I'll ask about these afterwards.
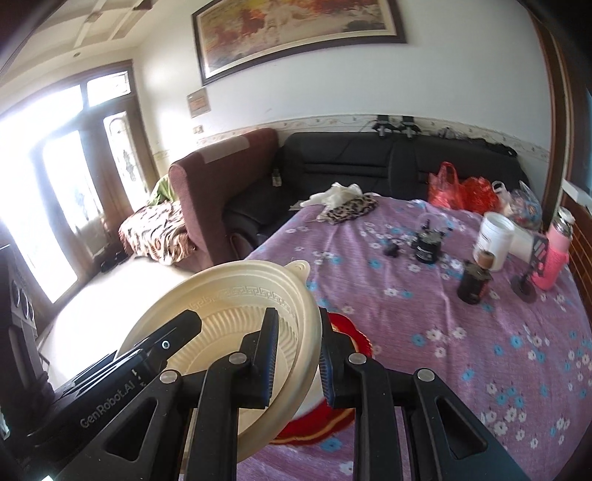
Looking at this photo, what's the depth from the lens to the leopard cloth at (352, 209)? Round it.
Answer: roughly 61 cm
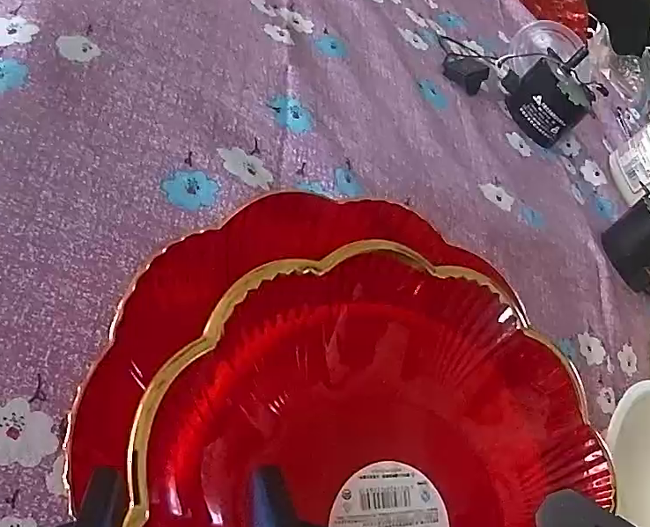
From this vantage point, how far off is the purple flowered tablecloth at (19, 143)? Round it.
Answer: roughly 18 cm
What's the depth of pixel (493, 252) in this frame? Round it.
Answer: roughly 31 cm
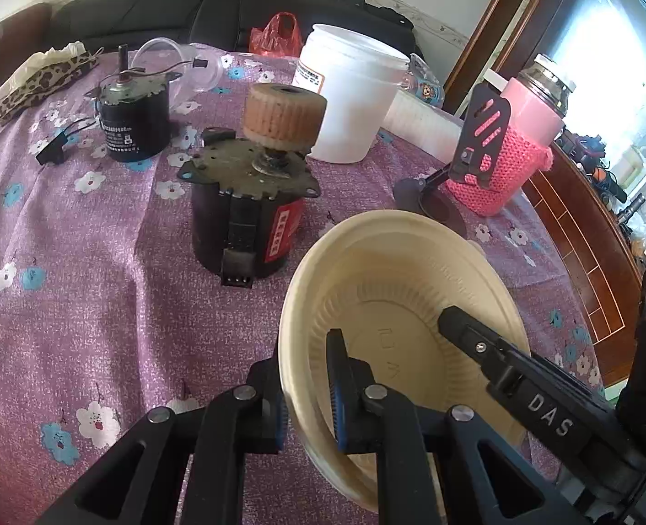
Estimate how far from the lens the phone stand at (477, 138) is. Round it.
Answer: roughly 18 cm
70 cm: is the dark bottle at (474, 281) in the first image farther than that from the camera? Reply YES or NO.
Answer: NO
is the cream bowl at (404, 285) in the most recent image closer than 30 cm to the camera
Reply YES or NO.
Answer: YES
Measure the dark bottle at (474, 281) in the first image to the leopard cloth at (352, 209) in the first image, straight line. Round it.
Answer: roughly 39 cm
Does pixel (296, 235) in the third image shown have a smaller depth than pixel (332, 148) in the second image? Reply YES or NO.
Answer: YES
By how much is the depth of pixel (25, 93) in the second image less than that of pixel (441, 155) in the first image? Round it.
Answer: 89 cm
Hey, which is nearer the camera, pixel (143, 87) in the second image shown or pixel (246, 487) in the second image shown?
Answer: pixel (246, 487) in the second image shown
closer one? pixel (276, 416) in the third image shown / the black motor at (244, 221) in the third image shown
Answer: pixel (276, 416) in the third image shown
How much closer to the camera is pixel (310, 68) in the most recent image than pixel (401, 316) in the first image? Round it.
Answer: 17 cm
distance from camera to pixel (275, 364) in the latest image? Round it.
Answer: roughly 9 cm
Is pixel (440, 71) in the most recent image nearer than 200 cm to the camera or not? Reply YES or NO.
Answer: YES
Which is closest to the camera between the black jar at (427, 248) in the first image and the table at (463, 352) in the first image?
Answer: the table
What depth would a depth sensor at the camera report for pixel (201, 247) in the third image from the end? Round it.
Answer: roughly 148 cm
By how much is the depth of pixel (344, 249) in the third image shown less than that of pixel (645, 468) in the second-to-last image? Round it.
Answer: 14 cm
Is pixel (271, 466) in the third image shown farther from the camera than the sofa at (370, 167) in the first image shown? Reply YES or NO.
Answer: NO
